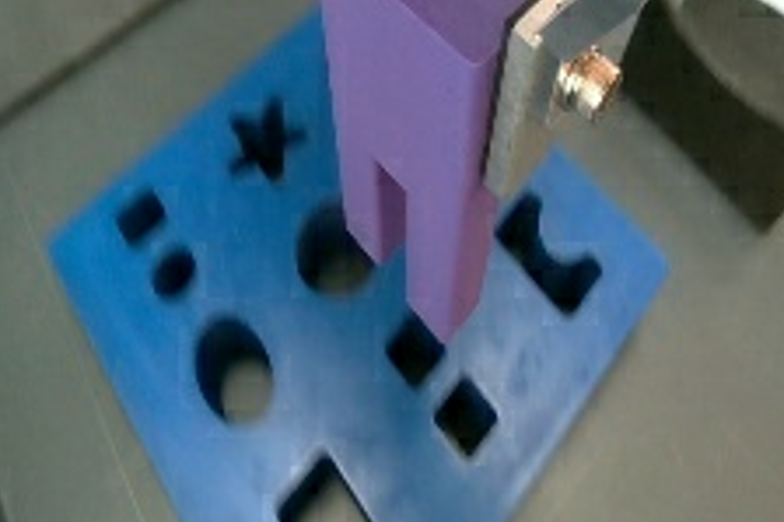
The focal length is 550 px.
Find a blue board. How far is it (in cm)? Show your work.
Position in the image: (208, 257)
Edges: (102, 194), (530, 479)
Span in the image = √((530 − 102)² + (479 − 194)²) = 514 px
Physical span ≈ 24.0 cm
Distance from the camera = focal length × physical span ÷ span in the image = 550 × 24.0 ÷ 514 = 25.7 cm
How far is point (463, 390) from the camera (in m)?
0.272
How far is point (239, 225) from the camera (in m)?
0.284
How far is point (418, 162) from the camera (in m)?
0.149
